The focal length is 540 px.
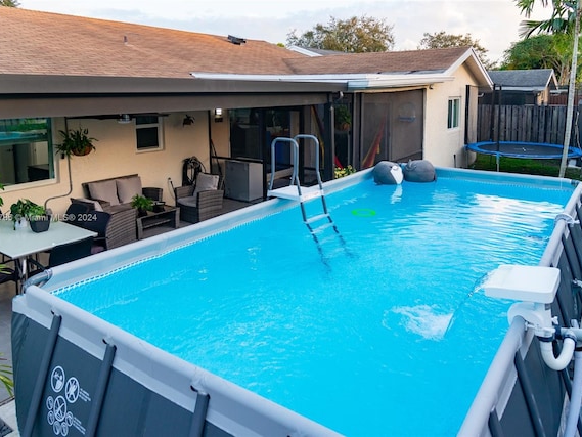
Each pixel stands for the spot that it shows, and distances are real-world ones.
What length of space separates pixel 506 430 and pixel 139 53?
11.0m

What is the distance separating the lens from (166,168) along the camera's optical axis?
40.8 feet

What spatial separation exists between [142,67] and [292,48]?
12808mm

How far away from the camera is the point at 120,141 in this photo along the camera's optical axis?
11.2 m

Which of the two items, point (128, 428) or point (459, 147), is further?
point (459, 147)

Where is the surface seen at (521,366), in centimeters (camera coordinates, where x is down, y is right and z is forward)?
(99, 154, 357)

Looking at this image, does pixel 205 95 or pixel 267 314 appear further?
pixel 205 95

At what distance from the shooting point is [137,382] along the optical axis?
11.7ft

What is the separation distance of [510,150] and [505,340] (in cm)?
1558

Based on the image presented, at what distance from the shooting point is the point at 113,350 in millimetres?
3742

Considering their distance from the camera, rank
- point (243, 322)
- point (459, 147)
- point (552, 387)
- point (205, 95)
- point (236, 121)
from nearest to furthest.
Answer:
point (552, 387) → point (243, 322) → point (205, 95) → point (236, 121) → point (459, 147)

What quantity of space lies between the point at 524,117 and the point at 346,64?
24.7ft

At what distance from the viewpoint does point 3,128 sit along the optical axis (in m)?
9.15

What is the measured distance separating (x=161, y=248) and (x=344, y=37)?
4778 cm

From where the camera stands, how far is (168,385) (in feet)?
11.2

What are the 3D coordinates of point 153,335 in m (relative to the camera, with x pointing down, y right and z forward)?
(1.30, -1.53, 5.96)

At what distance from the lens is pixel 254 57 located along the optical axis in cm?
1690

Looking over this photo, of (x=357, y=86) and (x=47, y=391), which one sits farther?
(x=357, y=86)

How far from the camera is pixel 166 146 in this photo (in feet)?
40.6

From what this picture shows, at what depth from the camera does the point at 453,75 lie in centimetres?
1666

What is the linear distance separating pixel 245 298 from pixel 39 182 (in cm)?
514

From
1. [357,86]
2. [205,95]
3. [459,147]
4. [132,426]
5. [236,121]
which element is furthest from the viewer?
[459,147]

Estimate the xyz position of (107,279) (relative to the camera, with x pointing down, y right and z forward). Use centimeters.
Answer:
(74, -220, 644)
